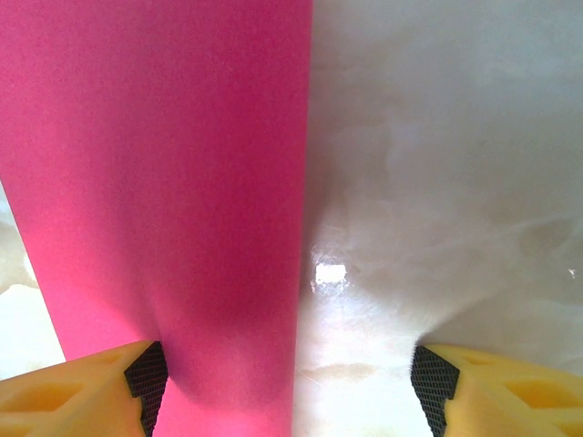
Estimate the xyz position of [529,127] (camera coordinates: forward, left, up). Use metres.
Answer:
(0.064, -0.043, 0.017)

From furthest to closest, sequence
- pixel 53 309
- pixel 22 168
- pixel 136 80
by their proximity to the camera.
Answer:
pixel 53 309 → pixel 22 168 → pixel 136 80

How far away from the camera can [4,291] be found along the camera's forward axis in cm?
12.0

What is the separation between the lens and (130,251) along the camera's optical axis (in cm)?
8.6

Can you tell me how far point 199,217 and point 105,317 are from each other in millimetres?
52

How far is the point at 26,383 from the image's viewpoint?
6.8cm

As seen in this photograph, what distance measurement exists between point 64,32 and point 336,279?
0.254 feet

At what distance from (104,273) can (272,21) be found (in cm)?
7.4

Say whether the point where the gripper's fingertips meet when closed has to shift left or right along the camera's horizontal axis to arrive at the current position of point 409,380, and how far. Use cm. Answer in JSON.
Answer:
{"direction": "right", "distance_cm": 3.1}

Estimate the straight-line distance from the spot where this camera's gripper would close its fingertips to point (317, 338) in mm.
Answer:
8

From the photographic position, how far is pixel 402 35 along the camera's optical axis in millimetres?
62

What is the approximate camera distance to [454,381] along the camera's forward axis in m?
0.075

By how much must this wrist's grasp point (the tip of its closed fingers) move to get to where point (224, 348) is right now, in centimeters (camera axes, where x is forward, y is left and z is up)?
(-0.6, 1.7, 0.4)

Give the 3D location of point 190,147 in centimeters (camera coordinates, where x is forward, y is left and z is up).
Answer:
(7.0, 2.0, 1.5)

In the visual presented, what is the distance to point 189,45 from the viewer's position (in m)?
0.062

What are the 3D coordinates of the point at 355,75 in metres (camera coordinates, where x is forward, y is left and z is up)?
(0.067, -0.012, 0.028)

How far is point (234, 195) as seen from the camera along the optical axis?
72mm

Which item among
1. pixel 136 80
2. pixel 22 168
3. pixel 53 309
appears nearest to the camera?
pixel 136 80

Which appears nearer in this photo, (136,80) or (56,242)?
(136,80)

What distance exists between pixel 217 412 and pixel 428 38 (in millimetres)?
103

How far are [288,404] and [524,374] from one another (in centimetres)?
6.2

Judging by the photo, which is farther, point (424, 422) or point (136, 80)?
point (424, 422)

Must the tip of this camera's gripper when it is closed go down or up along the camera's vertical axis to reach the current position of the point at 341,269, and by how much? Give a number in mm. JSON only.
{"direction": "up", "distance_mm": 24}

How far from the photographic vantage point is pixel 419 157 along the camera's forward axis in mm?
70

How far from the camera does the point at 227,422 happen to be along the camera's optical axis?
0.102 m

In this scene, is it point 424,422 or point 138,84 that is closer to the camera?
point 138,84

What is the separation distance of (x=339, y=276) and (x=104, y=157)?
6.0cm
